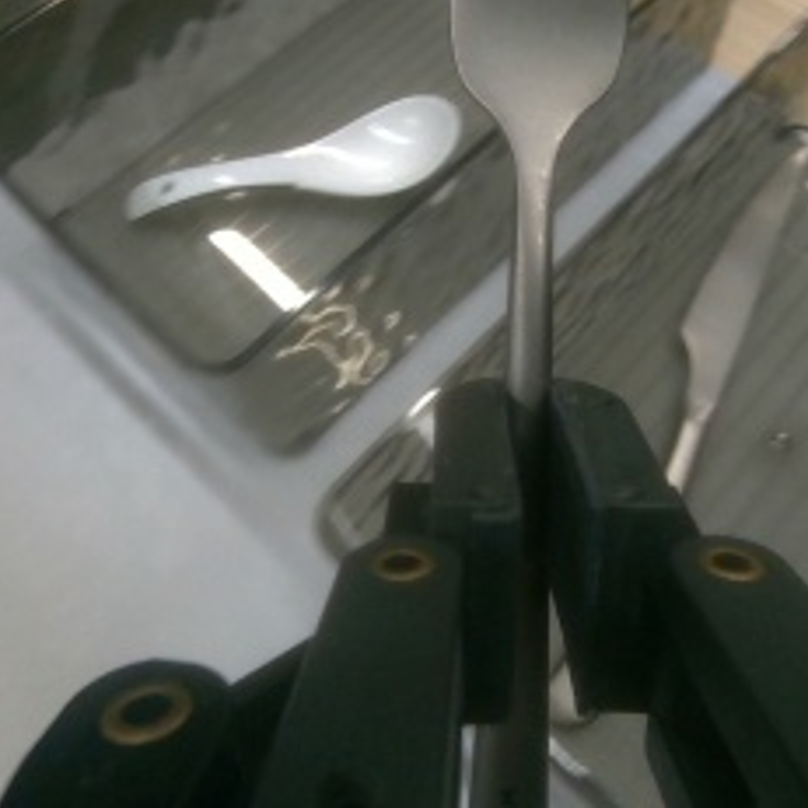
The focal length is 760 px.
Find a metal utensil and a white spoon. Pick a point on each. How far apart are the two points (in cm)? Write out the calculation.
Metal utensil: pixel (718, 316), depth ≈ 28.2 cm
White spoon: pixel (379, 155), depth ≈ 29.4 cm
Gap across the image ≈ 14.2 cm
Depth gap = 29.4 − 28.2 = 1.2 cm
Straight-line distance = √(gap across the image² + depth gap²) = √(14.2² + 1.2²) = 14.3 cm
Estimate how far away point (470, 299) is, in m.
0.287
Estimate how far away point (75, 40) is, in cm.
26.6
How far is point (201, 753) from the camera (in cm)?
5.3
